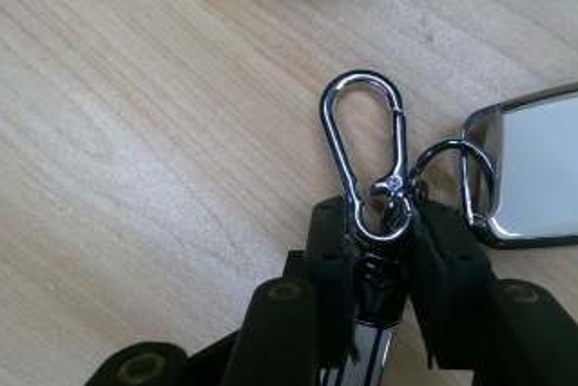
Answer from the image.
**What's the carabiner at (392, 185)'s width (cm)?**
1.9

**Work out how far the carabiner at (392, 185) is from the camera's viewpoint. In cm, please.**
9.1

